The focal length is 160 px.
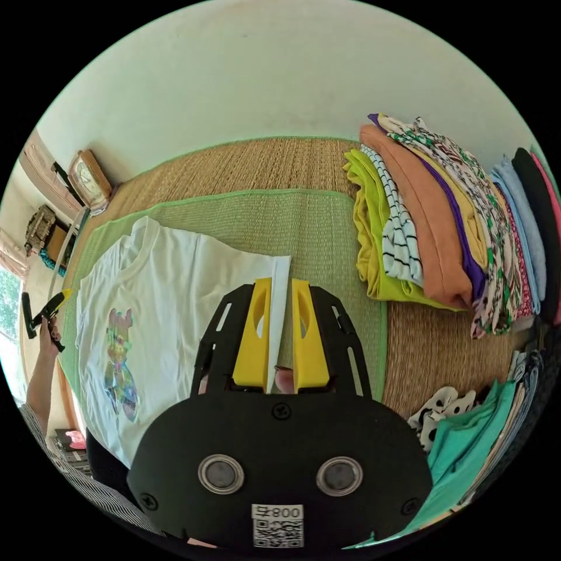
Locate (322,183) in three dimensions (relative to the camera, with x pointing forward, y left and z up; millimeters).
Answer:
(293, -80, 204)

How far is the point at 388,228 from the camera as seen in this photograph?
177 millimetres

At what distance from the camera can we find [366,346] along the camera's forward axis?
0.634ft

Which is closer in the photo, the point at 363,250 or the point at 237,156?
the point at 363,250

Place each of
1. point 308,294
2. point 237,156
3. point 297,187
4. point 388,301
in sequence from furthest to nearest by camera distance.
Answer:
point 237,156 → point 297,187 → point 388,301 → point 308,294

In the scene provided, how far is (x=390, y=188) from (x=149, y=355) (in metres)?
0.490

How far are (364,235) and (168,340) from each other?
355mm

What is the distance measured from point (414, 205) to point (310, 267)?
0.535 ft

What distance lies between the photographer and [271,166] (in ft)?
1.075

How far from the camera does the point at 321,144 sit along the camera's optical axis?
13.41 inches

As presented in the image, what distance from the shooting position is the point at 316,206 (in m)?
0.274

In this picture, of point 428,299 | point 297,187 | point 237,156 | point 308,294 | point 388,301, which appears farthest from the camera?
point 237,156

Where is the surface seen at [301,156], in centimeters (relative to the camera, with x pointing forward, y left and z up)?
(33.2, -4.3, 31.3)

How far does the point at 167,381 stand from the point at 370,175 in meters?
0.480

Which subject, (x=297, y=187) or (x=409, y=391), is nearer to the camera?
(x=409, y=391)

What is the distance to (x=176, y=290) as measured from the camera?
251 millimetres

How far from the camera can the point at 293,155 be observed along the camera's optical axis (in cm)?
33.6

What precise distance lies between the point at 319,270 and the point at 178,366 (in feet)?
0.880

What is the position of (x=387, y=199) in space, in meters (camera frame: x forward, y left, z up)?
(0.197, -0.156, 0.126)

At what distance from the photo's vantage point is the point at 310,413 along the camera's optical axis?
0.043 m

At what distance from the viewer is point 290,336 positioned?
21.1 centimetres

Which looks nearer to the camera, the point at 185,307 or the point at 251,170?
the point at 185,307

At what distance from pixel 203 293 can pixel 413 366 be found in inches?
13.44
